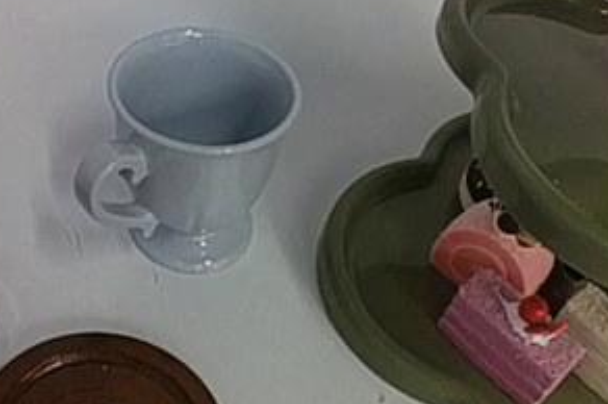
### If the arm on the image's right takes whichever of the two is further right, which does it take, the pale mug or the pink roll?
The pink roll.

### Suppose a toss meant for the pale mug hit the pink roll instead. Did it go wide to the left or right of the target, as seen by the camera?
Right.

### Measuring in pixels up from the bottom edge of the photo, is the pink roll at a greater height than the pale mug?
No.

